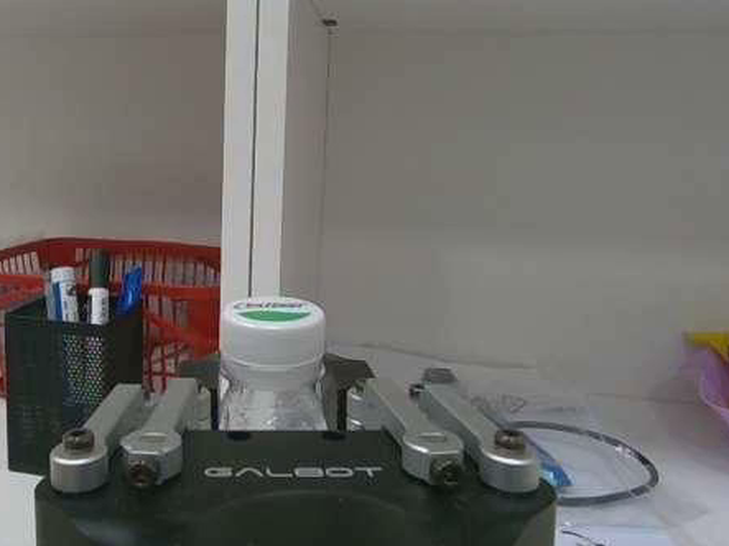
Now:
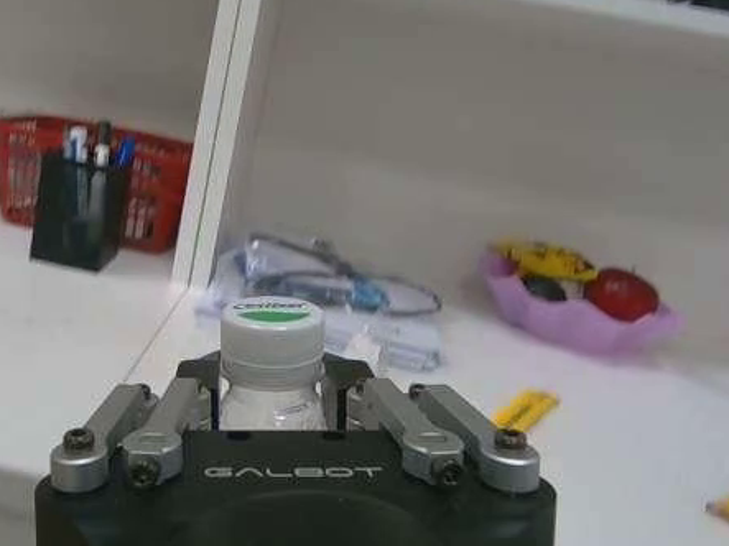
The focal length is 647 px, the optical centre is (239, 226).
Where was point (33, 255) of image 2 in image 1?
[10, 465]
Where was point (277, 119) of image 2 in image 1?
[346, 201]
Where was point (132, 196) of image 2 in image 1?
[153, 346]
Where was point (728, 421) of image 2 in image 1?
out of view
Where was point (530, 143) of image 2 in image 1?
[726, 182]
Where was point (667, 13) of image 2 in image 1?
out of view
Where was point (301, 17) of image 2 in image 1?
[358, 61]
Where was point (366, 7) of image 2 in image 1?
[445, 33]
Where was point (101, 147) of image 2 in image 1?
[95, 291]
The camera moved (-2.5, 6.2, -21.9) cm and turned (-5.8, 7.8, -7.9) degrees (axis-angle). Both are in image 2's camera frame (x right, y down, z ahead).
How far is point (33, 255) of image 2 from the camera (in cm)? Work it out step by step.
Match in image 1: (10, 465)
Lens distortion: small
With the camera's turn undone = (10, 465) rotated by (5.8, -7.8, 7.9) degrees = (-114, 365)
Shift in x = -114 - 33 = -147 px
Pixels from centre = -114 - 239 = -353 px
Depth = (focal length * move right - pixels from centre * move ahead) / shift = (647 * (-2.5) - (-353) * (-21.9)) / (-147) = (-1617.5 - 7730.7) / (-147) = -9348.2 / (-147) = 63.6 cm
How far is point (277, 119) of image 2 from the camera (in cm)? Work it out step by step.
Match in image 1: (346, 201)
Lens distortion: small
With the camera's turn undone = (346, 201) rotated by (5.8, -7.8, 7.9) degrees = (265, 145)
Shift in y = 145 - 119 = 26 px
Pixels from centre = 145 - 226 = -81 px
Depth = (focal length * move down - pixels from centre * move ahead) / shift = (647 * 6.2 - (-81) * (-21.9)) / 26 = (4011.4 - 1773.9) / 26 = 2237.5 / 26 = 86.1 cm
